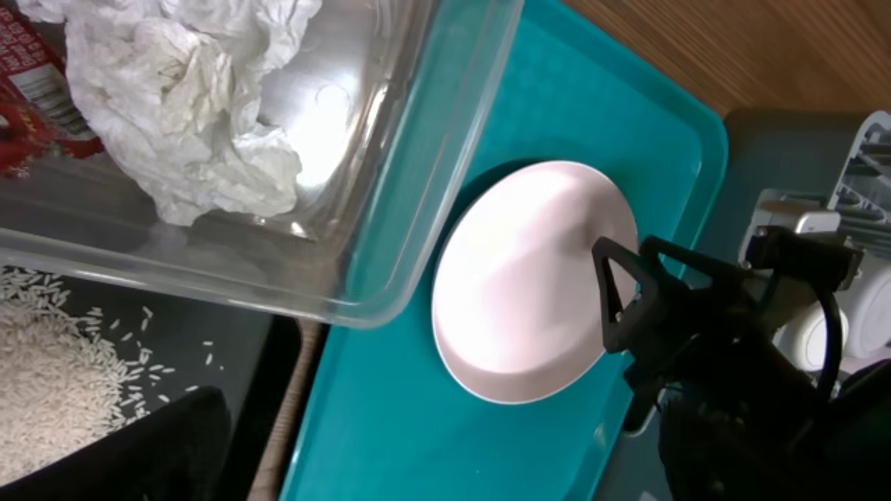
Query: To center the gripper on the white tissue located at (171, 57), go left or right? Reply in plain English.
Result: In this image, the white tissue located at (171, 57) sits on the gripper's left.
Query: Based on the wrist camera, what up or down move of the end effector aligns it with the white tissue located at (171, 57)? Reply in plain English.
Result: The up/down offset of the white tissue located at (171, 57) from the tool axis, in the gripper's own frame, is 63 mm up.
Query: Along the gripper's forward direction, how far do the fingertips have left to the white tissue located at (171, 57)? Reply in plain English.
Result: In the gripper's forward direction, the gap from the tips to the white tissue located at (171, 57) measures 118 mm.
